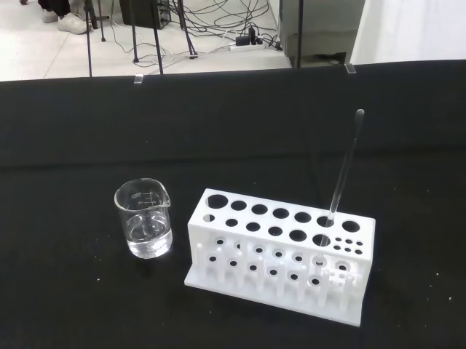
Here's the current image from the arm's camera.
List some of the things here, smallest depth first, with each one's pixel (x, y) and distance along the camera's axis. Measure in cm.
glass stirring rod: [359, 118]; 46.4 cm
white test tube rack: [284, 255]; 54.7 cm
clear glass beaker: [143, 204]; 63.8 cm
white power strip: [234, 48]; 285.6 cm
white shoe: [71, 22]; 308.6 cm
white shoe: [49, 17]; 321.5 cm

